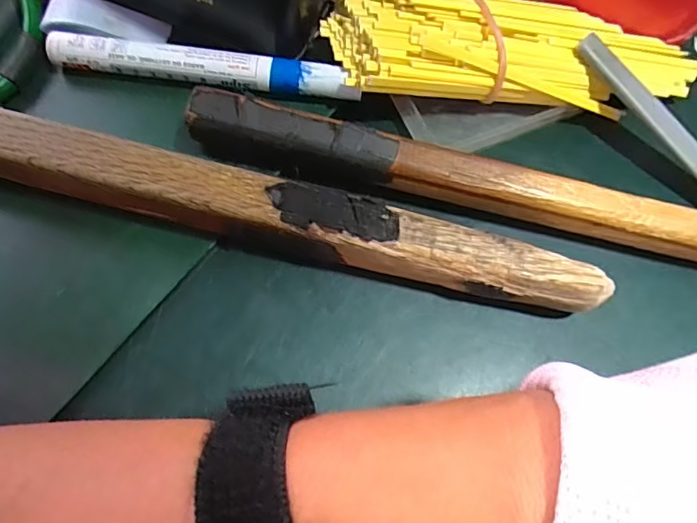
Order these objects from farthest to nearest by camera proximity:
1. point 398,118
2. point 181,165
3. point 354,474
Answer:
1. point 398,118
2. point 181,165
3. point 354,474

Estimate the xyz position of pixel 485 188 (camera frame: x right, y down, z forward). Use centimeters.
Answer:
(5.6, -3.0, 21.4)

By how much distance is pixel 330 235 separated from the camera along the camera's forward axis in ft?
0.635

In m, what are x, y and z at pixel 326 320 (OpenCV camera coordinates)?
(-0.009, 0.024, 0.211)

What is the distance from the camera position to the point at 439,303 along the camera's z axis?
0.219 metres

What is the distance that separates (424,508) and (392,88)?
6.85 inches

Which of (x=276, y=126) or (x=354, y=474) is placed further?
(x=276, y=126)

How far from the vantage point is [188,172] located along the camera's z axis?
0.638ft

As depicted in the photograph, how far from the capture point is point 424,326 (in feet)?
0.705

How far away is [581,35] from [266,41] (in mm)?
146

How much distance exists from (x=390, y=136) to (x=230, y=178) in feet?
0.225

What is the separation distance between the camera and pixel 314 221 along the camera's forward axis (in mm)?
193

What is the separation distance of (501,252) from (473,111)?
0.086 m

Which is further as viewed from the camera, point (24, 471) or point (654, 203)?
point (654, 203)

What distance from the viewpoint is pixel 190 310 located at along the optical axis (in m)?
0.205

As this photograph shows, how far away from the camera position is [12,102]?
0.232m

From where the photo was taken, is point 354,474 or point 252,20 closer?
point 354,474

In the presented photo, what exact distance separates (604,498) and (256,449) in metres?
0.073

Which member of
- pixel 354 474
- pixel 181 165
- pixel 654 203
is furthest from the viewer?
pixel 654 203

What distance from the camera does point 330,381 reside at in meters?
0.201

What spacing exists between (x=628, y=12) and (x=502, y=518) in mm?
256

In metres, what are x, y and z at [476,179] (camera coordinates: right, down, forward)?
(0.053, -0.034, 0.214)

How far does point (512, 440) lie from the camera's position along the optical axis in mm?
110
